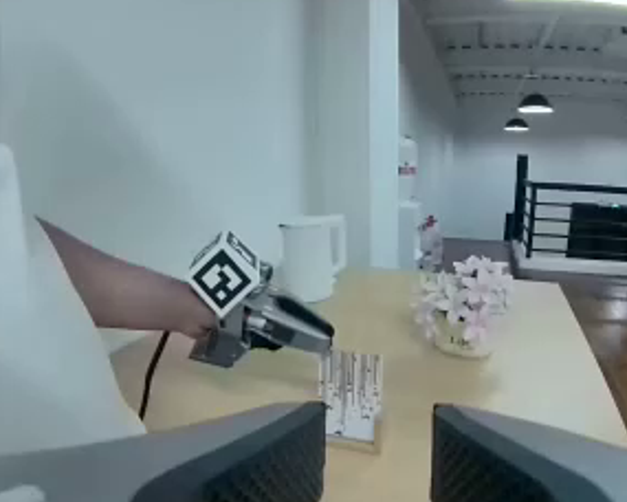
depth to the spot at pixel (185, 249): 91.2 centimetres
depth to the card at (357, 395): 43.7 centimetres
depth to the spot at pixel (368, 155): 143.0 centimetres
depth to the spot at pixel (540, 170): 470.5 centimetres
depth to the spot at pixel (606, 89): 376.6 centimetres
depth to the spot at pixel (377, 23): 136.7 centimetres
